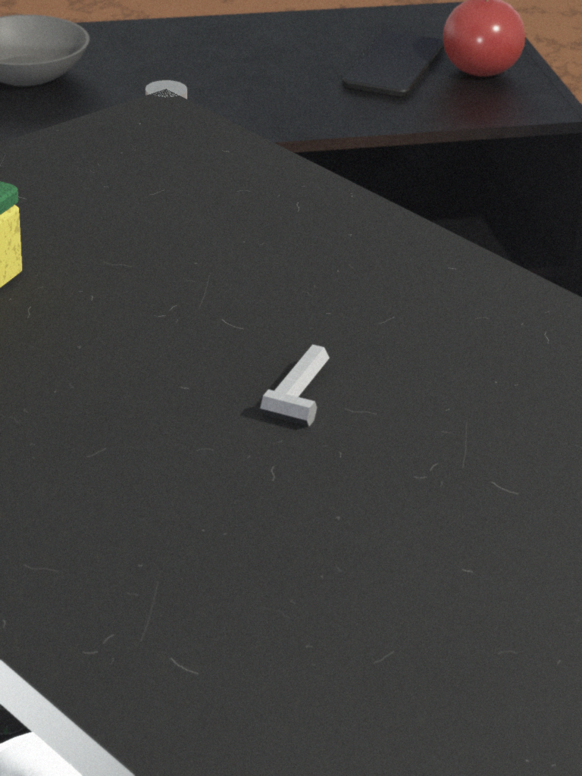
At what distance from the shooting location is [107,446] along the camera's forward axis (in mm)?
546

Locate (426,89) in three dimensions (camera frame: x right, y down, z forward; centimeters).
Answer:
(13.4, -29.6, 190.0)

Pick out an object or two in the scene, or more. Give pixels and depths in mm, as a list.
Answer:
- hex key (292,387): 564 mm

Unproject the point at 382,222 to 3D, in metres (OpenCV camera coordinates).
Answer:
(0.032, -0.058, 0.667)

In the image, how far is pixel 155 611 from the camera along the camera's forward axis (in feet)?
1.590

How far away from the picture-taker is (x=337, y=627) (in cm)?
48.1

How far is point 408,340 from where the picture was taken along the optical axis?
0.600 m

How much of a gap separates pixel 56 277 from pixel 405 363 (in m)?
0.122

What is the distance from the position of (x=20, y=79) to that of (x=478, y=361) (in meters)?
1.332

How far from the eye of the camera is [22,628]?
477 millimetres

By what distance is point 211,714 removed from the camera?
1.487ft

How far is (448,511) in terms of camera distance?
52.5 centimetres

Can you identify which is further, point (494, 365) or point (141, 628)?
point (494, 365)

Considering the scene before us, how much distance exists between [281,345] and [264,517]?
0.296 feet

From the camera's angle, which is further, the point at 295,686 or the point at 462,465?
the point at 462,465

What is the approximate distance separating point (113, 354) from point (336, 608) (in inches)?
5.41

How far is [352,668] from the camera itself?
46.9cm

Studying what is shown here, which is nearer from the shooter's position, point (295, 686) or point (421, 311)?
point (295, 686)
